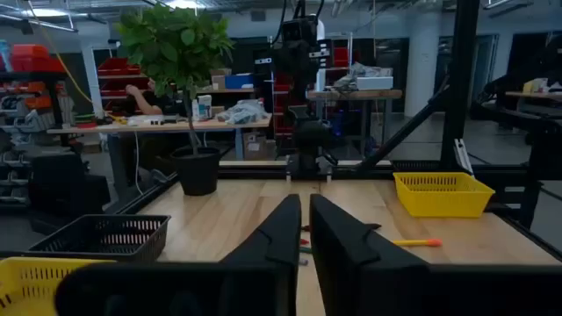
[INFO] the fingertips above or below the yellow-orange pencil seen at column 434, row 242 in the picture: above
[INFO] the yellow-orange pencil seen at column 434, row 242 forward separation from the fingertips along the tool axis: 28 cm
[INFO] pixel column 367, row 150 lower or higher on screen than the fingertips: higher
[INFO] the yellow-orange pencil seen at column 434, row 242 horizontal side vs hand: right
